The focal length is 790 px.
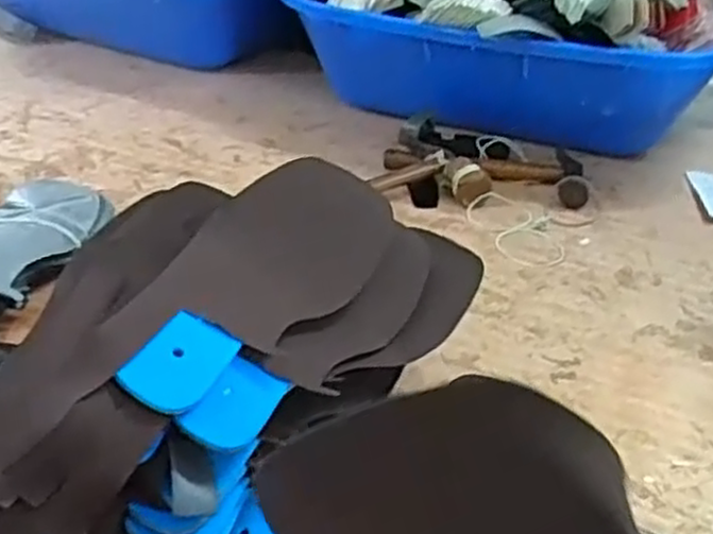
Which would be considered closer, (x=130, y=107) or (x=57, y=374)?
(x=57, y=374)

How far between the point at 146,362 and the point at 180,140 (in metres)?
0.613

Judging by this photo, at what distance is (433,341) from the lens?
56.8 centimetres

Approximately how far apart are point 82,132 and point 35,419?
0.676 m

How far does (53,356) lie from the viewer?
450 mm

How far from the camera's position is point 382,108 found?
1.068 m

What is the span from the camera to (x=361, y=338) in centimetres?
54.8

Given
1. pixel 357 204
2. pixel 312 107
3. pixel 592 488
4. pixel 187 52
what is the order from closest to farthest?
1. pixel 592 488
2. pixel 357 204
3. pixel 312 107
4. pixel 187 52

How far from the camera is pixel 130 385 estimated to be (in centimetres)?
44.1

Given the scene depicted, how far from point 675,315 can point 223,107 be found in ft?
2.177

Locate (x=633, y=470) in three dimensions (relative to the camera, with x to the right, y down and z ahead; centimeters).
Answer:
(20.4, 15.0, 57.9)

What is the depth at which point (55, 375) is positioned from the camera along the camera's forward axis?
439 mm

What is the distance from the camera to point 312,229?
583 millimetres

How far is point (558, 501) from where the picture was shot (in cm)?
23.6

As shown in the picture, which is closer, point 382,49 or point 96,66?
point 382,49

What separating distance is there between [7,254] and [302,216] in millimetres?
288

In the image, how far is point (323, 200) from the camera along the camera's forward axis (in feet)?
1.935

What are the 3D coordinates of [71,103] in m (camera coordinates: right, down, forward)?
(-0.390, -0.224, 1.096)

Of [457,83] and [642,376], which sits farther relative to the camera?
[457,83]

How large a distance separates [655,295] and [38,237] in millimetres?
580

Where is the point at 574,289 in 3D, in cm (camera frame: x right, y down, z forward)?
(21.2, 2.2, 76.8)

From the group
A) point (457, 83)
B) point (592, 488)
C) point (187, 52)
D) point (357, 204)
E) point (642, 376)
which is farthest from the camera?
point (187, 52)

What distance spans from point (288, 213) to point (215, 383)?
6.45 inches
